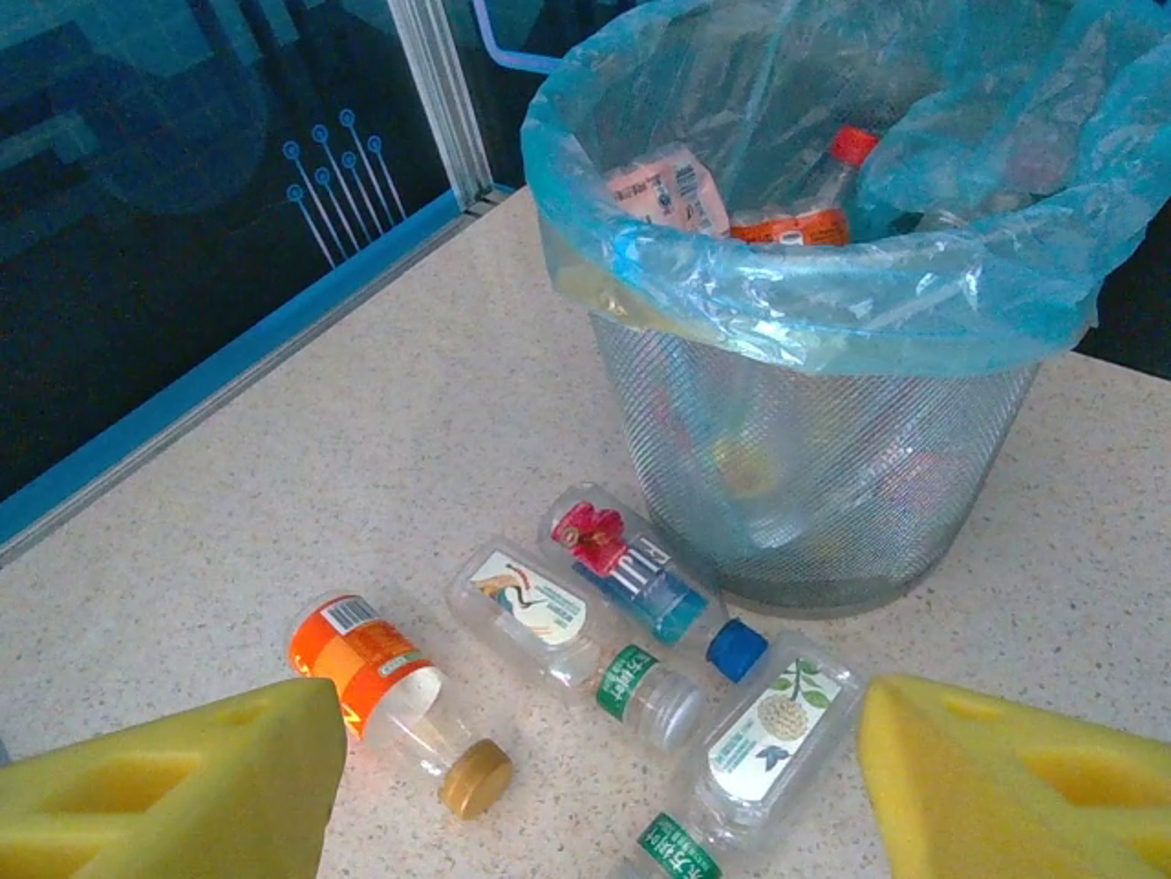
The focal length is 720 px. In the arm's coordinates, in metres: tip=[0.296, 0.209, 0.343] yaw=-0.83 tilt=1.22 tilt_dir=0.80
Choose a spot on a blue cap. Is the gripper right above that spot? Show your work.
Blue cap: pixel (736, 651)
Where the gripper would land: below the picture
Offset right in the picture ≈ 0.034 m
Offset up in the picture ≈ 0.152 m
Picture right, in the arm's axes = (cos(yaw), sin(yaw)) = (cos(-0.83), sin(-0.83)) = (0.675, -0.738)
Picture up, in the arm's axes = (-sin(yaw), cos(yaw)) = (0.738, 0.675)
Move = offset right × picture right + offset up × picture up = 0.034 × (0.675, -0.738) + 0.152 × (0.738, 0.675) = (0.135, 0.078) m
Target = tip + move = (0.296, 0.209) + (0.135, 0.078) = (0.431, 0.287) m
Length of the move = √(0.135² + 0.078²) = 0.156 m
Lined up (within 0.02 m)? 0.156 ≥ 0.02, so no
